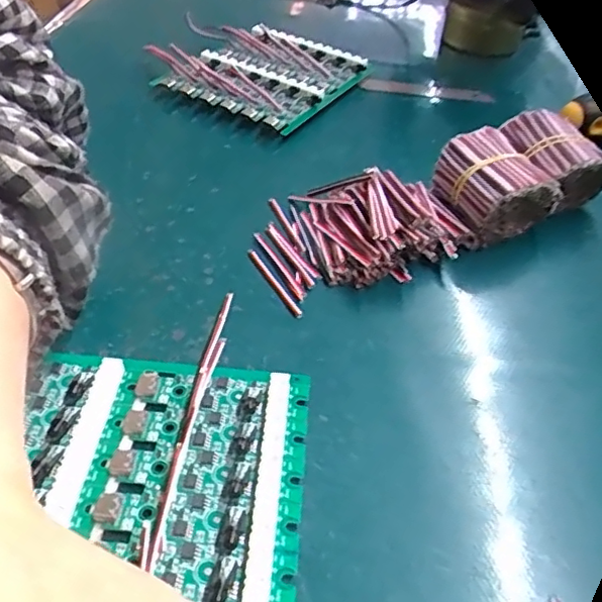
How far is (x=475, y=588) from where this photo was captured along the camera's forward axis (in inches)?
7.02

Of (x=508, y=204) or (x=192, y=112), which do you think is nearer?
(x=508, y=204)

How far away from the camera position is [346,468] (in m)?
0.204

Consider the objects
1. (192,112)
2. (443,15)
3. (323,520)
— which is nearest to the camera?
(323,520)

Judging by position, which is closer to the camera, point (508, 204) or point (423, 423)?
point (423, 423)

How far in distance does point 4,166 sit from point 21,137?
1.9 cm

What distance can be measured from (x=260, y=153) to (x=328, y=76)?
9.2 centimetres

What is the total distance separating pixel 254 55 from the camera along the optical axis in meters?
0.418

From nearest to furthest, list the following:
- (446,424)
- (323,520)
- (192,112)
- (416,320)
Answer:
(323,520)
(446,424)
(416,320)
(192,112)

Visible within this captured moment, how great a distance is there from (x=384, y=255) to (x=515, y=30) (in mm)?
280

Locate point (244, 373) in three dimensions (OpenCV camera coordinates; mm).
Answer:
(-21, 28, 228)

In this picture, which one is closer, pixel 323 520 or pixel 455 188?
pixel 323 520

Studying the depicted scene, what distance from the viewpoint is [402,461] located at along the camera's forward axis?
0.208 metres

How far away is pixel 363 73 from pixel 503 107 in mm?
105

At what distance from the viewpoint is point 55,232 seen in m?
0.201

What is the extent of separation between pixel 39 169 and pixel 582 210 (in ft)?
0.859

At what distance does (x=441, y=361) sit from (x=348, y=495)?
0.074 metres

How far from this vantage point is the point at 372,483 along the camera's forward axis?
200 mm

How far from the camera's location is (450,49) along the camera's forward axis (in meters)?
0.467

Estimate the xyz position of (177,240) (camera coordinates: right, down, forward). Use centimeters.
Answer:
(-5.9, -2.9, 28.5)

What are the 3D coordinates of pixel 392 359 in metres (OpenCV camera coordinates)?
(0.037, 0.023, 0.239)

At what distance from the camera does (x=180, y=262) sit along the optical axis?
273mm

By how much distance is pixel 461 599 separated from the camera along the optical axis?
0.176 meters
